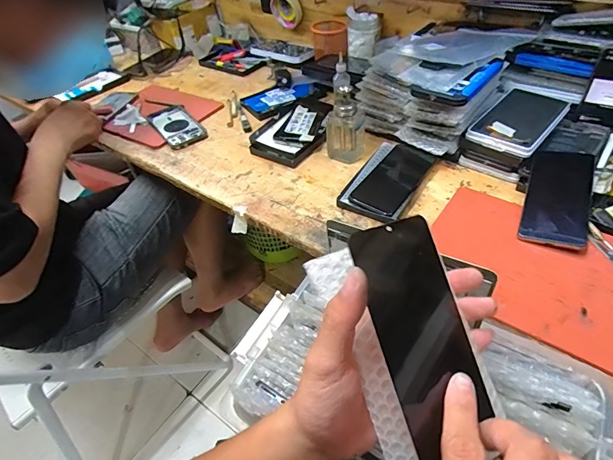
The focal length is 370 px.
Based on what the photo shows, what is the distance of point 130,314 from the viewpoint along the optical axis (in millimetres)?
807

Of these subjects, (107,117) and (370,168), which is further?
(107,117)

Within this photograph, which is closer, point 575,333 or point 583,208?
point 575,333

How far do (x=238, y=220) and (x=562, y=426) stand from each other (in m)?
0.461

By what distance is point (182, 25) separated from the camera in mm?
931

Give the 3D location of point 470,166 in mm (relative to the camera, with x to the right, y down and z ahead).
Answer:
(270, -105, 598)

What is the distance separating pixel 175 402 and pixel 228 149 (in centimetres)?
77.5

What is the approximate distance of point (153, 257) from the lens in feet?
2.476

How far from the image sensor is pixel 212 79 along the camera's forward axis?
35.24 inches

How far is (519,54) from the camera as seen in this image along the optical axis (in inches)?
23.84

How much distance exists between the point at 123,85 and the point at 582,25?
0.924 m

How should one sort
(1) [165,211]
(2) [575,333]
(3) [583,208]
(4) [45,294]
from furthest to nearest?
1. (1) [165,211]
2. (4) [45,294]
3. (3) [583,208]
4. (2) [575,333]

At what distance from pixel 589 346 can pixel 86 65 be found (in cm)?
103.2

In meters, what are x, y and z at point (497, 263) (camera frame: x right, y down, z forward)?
(0.235, 0.041, 0.445)

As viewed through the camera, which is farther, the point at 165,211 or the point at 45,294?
the point at 165,211

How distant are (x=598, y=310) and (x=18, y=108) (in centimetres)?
116.9

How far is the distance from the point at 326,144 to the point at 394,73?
0.158 m

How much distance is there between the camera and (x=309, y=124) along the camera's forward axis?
0.676 meters

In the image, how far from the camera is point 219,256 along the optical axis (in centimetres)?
105.5

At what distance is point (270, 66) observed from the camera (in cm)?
89.5

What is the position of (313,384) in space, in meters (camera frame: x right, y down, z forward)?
(0.004, 0.093, 0.220)

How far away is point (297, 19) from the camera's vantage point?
88.6 cm

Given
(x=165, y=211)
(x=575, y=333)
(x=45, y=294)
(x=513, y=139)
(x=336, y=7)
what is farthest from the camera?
(x=336, y=7)
